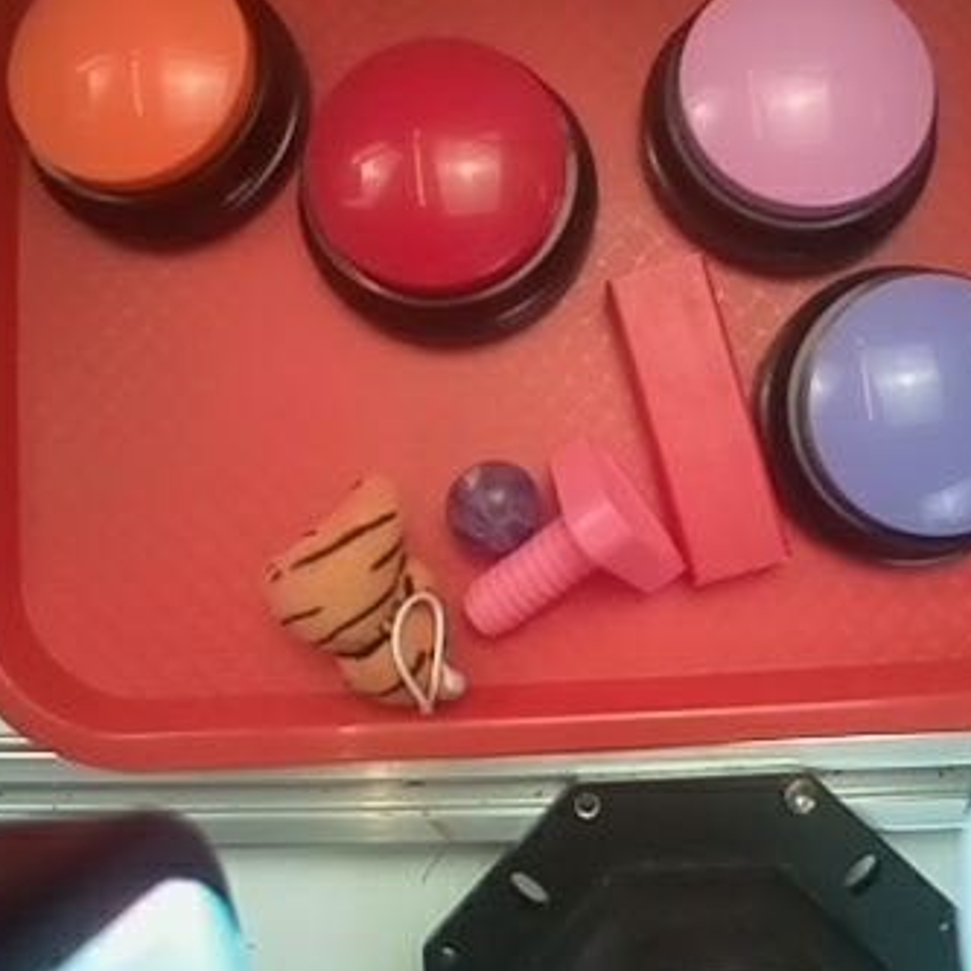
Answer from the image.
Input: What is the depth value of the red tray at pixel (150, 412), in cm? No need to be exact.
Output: approximately 29 cm
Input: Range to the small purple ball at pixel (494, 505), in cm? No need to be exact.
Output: approximately 26 cm
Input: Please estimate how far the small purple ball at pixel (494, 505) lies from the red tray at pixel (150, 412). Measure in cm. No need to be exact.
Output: approximately 11 cm
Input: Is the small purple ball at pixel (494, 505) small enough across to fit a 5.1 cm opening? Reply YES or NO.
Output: YES
